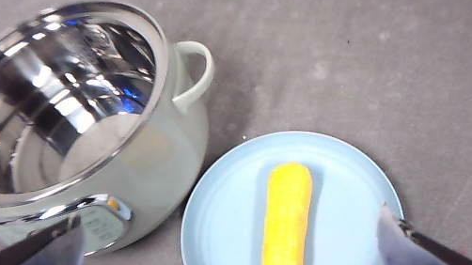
the corn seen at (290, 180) offset from gripper (L/R): 0.052 m to the right.
end effector advance needed to reach the corn: 0.235 m.
